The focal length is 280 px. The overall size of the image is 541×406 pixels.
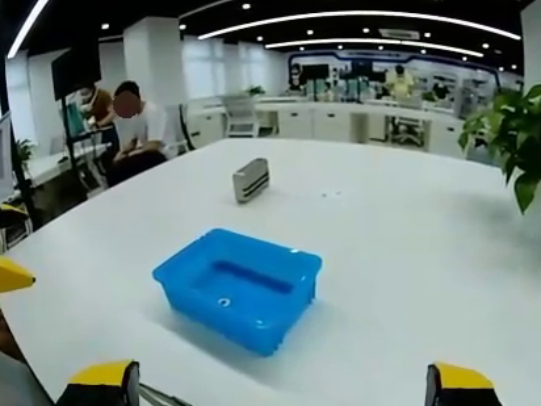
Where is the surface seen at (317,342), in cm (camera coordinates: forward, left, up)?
(25.6, -4.7, -14.2)

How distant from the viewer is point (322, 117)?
8.634 feet

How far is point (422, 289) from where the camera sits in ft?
1.000

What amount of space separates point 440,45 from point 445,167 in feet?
17.549

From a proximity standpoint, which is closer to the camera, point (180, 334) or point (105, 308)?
point (180, 334)

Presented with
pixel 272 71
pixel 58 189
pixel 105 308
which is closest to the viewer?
pixel 105 308

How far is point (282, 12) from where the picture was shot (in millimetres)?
4034

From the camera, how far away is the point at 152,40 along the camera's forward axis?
10.339ft

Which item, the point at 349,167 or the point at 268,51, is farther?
the point at 268,51

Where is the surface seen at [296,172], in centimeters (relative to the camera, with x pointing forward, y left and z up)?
(75.1, -6.9, 8.3)

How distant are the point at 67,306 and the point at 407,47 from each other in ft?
20.394

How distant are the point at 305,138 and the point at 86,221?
2.450 meters

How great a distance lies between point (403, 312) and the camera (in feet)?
0.905

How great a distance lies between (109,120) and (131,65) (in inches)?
71.03

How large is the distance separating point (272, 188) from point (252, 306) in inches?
15.16

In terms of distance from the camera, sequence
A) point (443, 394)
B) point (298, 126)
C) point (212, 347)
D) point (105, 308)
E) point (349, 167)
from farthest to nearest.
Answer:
1. point (298, 126)
2. point (349, 167)
3. point (105, 308)
4. point (212, 347)
5. point (443, 394)

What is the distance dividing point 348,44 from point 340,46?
184 mm

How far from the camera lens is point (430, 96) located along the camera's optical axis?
403.3 centimetres

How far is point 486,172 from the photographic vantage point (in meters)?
0.711

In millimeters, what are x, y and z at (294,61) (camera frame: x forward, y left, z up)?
(5682, -516, 3228)

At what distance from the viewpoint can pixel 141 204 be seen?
2.130ft

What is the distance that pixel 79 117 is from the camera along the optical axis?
59.29 inches

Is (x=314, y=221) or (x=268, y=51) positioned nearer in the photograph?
(x=314, y=221)
